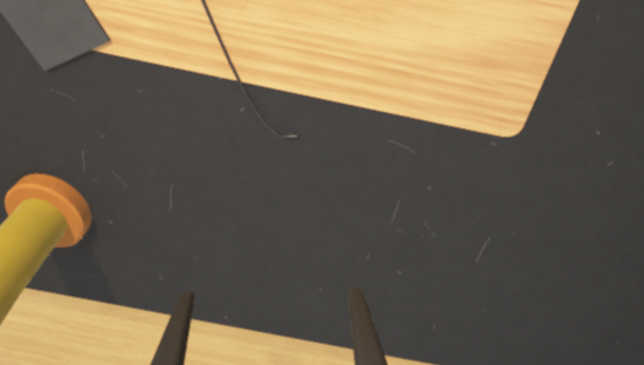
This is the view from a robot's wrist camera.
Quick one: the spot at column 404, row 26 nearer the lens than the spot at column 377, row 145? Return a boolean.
True

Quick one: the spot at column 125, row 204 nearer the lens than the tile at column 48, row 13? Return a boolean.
False

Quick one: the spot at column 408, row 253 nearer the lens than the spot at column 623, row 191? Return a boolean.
False

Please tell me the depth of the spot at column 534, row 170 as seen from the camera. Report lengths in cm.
I'd say 49.8 centimetres.

